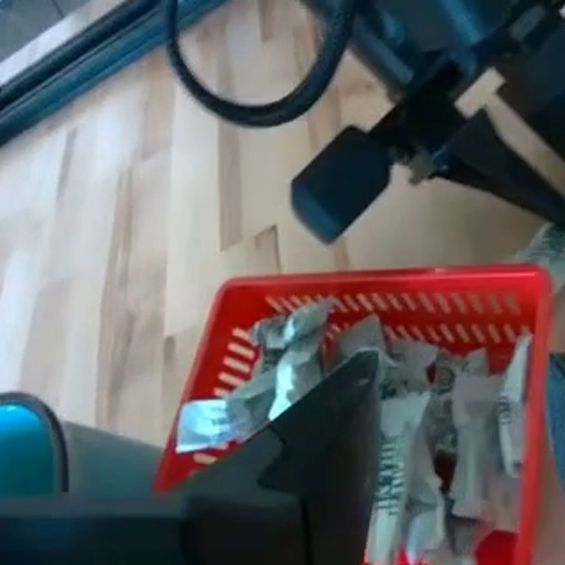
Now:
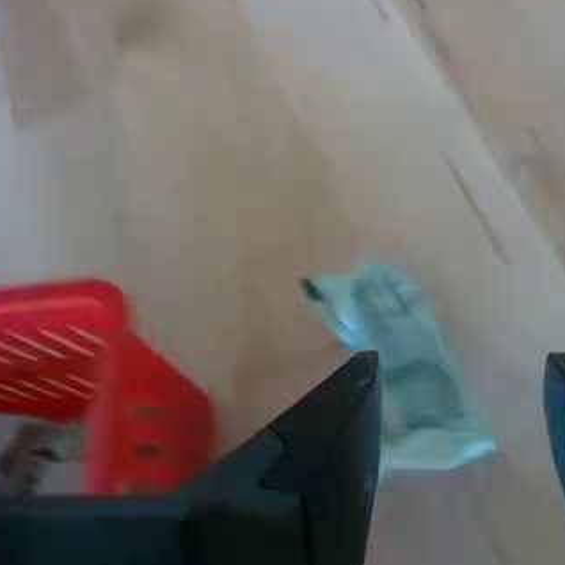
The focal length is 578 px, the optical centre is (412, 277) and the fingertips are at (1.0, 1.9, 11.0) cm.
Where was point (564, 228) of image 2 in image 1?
out of view
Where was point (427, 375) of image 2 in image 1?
out of view
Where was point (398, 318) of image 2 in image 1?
out of view
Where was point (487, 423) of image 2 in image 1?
out of view
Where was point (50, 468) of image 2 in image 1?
[456, 379]
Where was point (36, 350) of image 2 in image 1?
[483, 305]
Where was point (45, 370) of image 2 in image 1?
[489, 320]
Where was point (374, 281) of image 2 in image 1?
out of view
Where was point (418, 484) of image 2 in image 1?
out of view
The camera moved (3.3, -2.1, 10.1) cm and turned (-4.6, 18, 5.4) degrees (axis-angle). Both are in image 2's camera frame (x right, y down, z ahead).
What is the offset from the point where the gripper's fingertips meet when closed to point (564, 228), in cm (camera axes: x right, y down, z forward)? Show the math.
Same point in image 1: out of view, so can't triangulate
Depth by eye ≈ 15.1 cm
Right of the camera = (x - centre x) * depth / focal length = (564 - 412) * 15.1 / 578 = 4.0 cm
Down from the camera = (y - centre y) * depth / focal length = (228 - 277) * 15.1 / 578 = -1.3 cm
From the fingertips = (right, down, depth) - fingertips = (4.0, -1.3, 15.1) - (1.0, 1.9, 11.0) = (3.0, -3.2, 4.1) cm
Between the fingers? no
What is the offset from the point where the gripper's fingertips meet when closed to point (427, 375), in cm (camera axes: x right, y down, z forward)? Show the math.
Same point in image 1: out of view, so can't triangulate
Depth by eye ≈ 13.1 cm
Right of the camera = (x - centre x) * depth / focal length = (427 - 412) * 13.1 / 578 = 0.3 cm
Down from the camera = (y - centre y) * depth / focal length = (375 - 277) * 13.1 / 578 = 2.2 cm
From the fingertips = (right, down, depth) - fingertips = (0.3, 2.2, 13.1) - (1.0, 1.9, 11.0) = (-0.7, 0.3, 2.1) cm
Between the fingers? no
